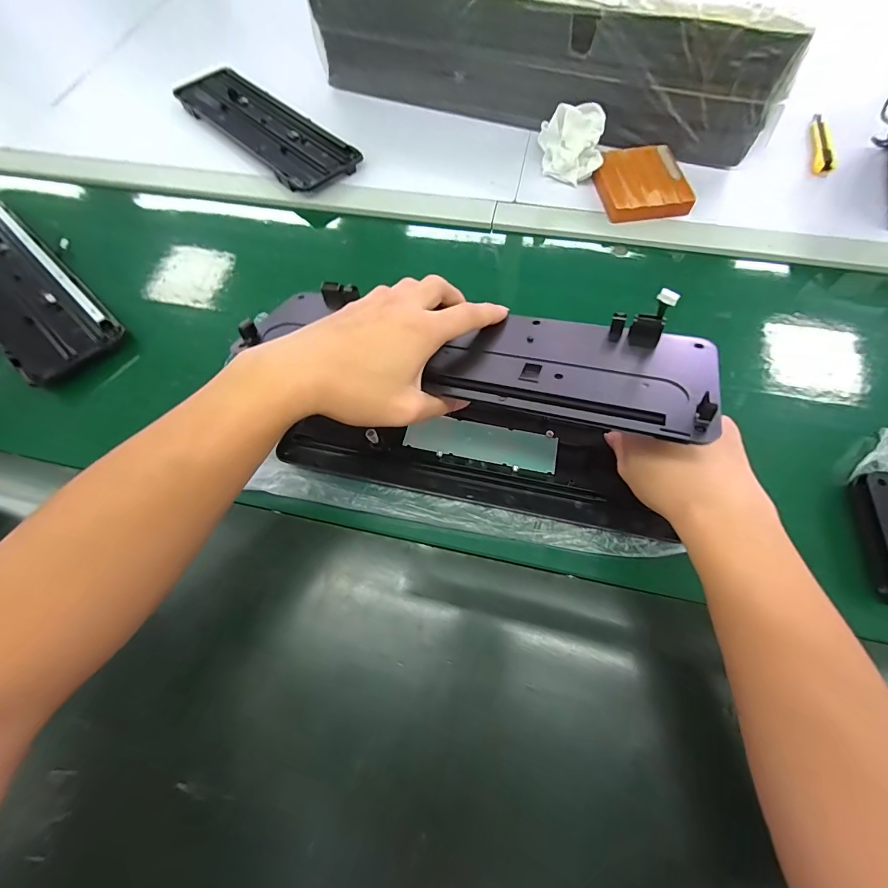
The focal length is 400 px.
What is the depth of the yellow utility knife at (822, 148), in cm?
54.0
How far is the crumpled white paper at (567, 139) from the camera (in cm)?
50.5
